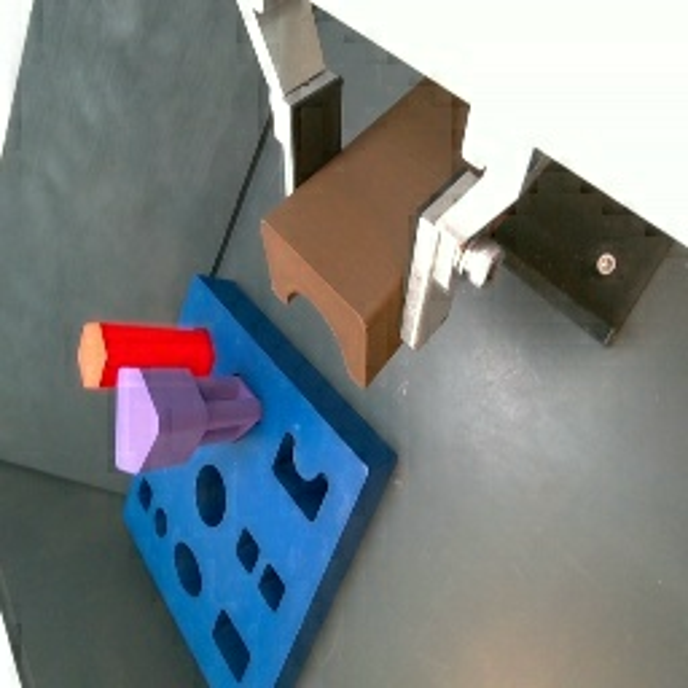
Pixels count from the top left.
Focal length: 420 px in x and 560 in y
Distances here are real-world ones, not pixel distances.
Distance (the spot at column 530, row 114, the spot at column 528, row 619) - 29 cm
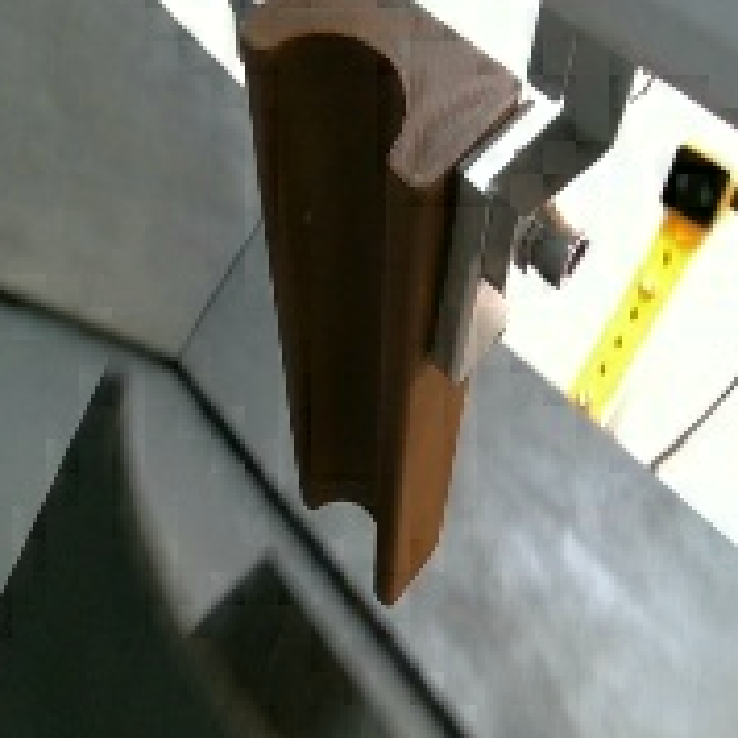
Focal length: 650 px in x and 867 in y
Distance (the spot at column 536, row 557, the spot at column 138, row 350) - 27 cm
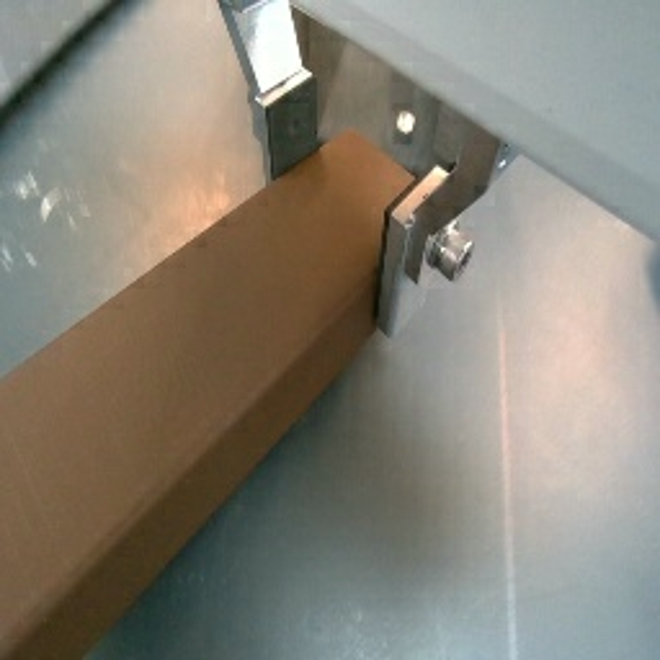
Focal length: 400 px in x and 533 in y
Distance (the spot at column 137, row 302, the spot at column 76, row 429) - 3 cm
